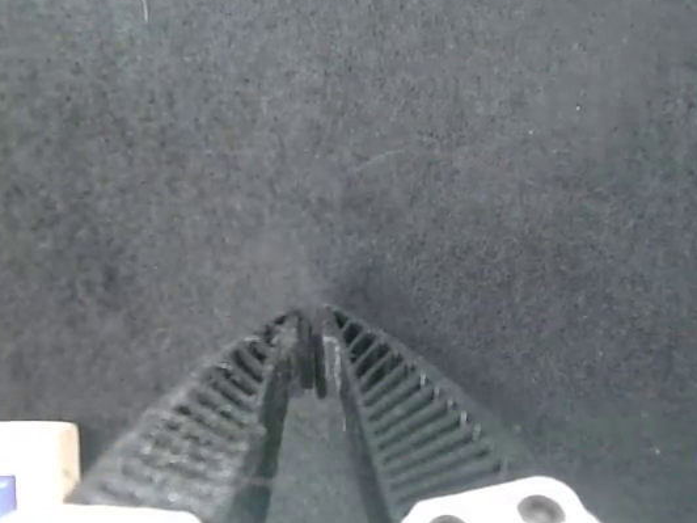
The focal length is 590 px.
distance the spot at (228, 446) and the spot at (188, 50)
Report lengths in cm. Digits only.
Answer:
9.3
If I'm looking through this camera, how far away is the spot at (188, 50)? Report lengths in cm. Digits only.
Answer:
13.9
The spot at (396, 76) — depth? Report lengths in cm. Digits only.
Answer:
13.7
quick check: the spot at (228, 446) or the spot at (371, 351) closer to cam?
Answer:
spot at (228, 446)
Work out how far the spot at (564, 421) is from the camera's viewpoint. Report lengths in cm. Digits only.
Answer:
13.8
